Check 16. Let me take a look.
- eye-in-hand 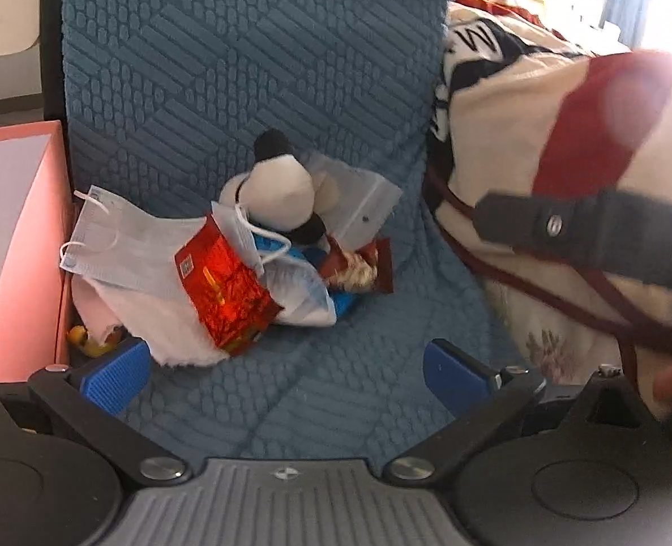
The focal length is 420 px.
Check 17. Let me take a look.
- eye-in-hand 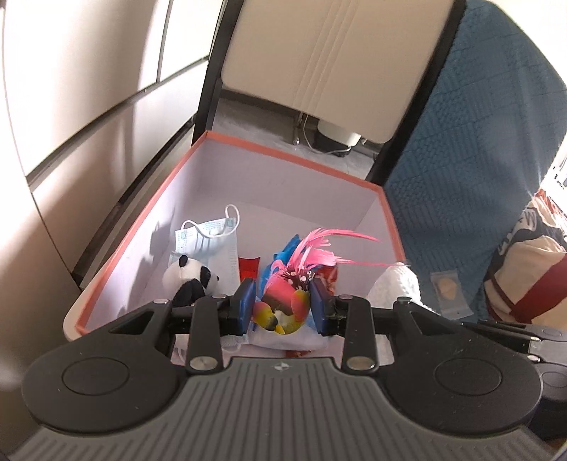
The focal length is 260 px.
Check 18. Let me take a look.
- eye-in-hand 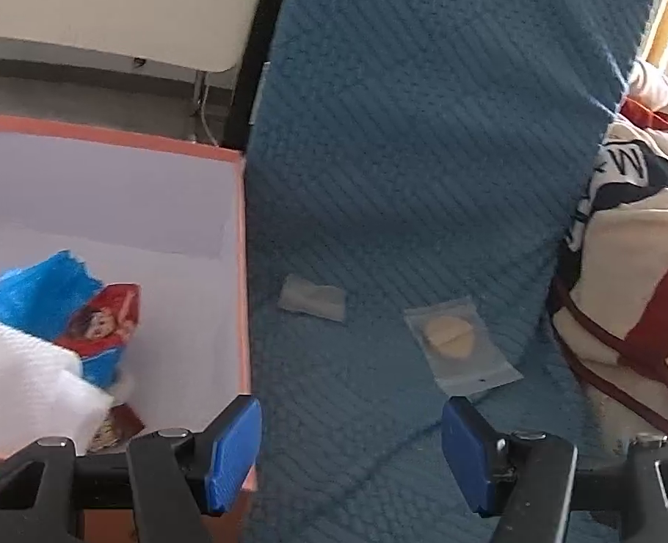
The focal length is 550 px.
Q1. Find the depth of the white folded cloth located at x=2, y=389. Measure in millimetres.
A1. 248

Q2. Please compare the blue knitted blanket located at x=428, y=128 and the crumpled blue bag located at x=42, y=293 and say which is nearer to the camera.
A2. crumpled blue bag

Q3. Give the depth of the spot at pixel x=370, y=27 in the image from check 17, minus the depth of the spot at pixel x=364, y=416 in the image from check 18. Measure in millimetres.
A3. -130

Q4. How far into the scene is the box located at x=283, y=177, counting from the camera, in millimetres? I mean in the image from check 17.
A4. 429

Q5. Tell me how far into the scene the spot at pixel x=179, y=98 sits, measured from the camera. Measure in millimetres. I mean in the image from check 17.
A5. 631

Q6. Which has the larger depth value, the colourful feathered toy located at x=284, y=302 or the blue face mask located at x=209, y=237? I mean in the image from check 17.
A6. blue face mask

